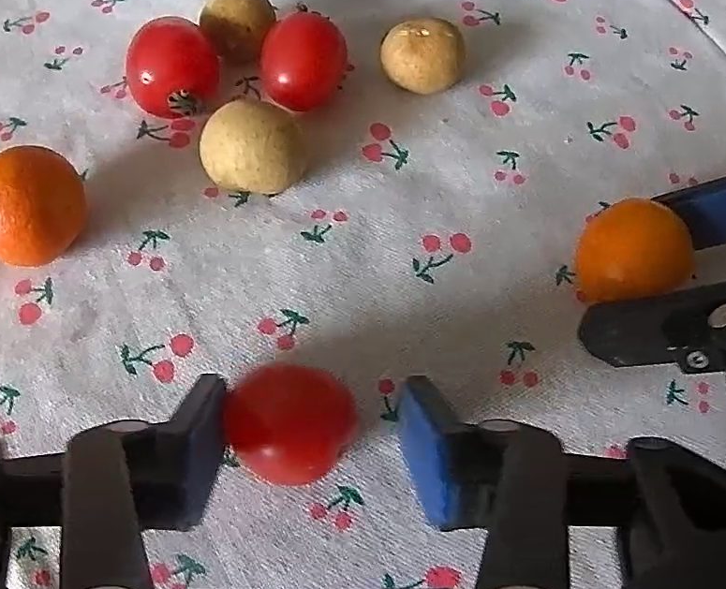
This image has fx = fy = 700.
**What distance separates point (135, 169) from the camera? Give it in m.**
0.199

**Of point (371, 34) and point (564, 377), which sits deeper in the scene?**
point (371, 34)

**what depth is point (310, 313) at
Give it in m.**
0.181

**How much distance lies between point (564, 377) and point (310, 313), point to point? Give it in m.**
0.068

